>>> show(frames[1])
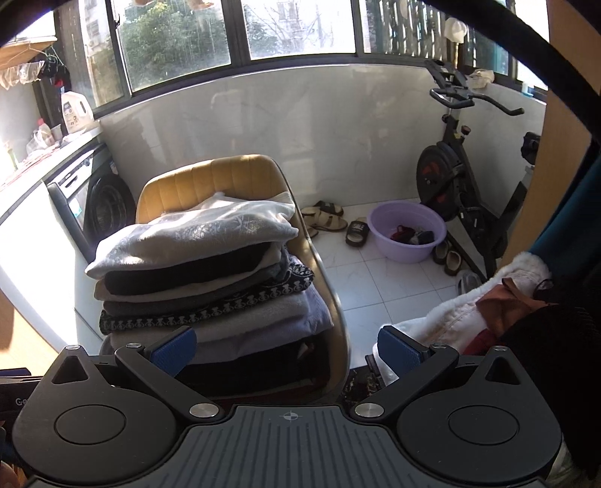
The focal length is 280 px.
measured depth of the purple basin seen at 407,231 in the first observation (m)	1.61
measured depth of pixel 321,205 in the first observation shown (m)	1.87
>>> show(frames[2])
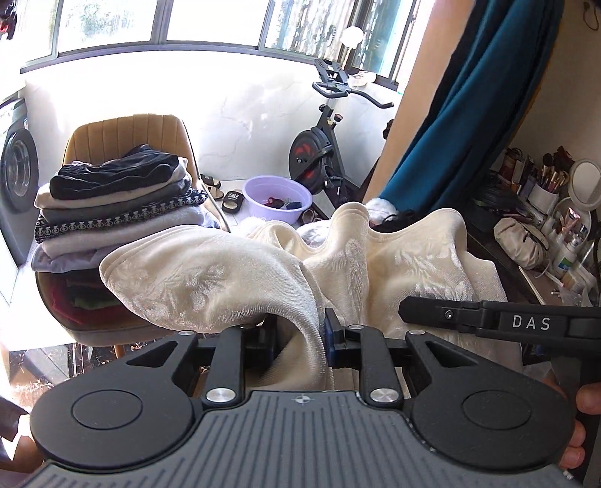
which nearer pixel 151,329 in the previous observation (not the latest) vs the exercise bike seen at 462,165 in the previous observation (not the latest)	pixel 151,329 in the previous observation (not the latest)
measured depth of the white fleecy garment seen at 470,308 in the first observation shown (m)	0.52
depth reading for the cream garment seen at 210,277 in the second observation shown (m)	0.12
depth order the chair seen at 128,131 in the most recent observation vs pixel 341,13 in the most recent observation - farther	pixel 341,13 in the most recent observation
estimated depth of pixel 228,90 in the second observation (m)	1.65
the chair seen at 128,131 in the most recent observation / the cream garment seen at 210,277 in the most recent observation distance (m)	0.86
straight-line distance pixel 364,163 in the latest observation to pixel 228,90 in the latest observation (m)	1.11
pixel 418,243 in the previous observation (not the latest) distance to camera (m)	1.52
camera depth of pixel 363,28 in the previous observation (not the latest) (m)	1.25
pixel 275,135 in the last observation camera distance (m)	2.06
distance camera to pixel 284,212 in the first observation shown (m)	0.61
